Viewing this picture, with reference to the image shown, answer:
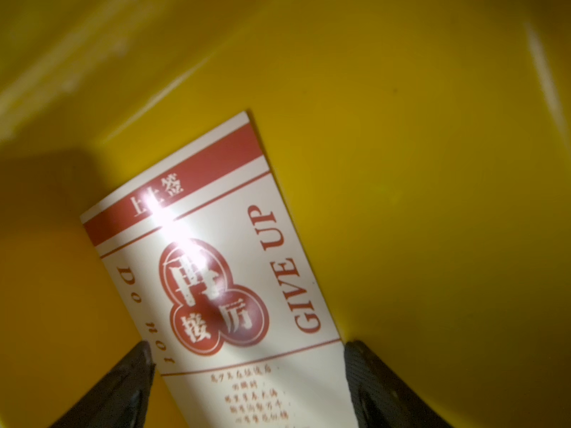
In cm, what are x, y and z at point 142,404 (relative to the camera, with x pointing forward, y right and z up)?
(7.9, -5.1, -6.4)

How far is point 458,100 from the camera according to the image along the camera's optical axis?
0.08 metres

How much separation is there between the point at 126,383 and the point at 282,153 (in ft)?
0.29

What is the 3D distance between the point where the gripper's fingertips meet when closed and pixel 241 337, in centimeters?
1.4

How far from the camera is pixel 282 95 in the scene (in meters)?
0.08

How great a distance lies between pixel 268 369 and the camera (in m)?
0.11

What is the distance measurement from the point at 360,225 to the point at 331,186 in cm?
1.7

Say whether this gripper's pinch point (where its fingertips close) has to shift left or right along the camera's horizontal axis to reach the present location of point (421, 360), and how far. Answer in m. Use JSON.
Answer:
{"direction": "right", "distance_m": 0.063}

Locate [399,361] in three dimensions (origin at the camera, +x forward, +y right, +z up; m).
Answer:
(0.100, 0.043, -0.054)

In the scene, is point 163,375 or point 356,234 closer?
point 356,234

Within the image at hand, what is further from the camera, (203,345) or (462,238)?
(203,345)

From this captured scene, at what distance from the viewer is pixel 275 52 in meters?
0.08

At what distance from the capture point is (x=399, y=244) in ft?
0.30

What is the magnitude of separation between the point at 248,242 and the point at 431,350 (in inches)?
3.10

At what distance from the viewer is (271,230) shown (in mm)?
94

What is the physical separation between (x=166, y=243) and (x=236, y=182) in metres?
0.04

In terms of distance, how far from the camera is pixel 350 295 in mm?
96

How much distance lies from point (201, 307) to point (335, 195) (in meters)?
0.07

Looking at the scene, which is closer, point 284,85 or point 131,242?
point 284,85

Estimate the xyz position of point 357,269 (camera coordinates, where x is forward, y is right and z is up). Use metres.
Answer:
(0.094, 0.026, -0.019)

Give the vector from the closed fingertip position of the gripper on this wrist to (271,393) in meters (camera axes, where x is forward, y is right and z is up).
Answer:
(0.015, 0.005, -0.025)

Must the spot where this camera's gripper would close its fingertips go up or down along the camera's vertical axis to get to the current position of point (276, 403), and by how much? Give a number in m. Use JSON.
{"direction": "down", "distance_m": 0.030}

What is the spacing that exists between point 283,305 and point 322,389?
0.128 ft

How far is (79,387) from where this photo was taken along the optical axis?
0.09 meters

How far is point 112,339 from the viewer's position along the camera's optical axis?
4.03 inches
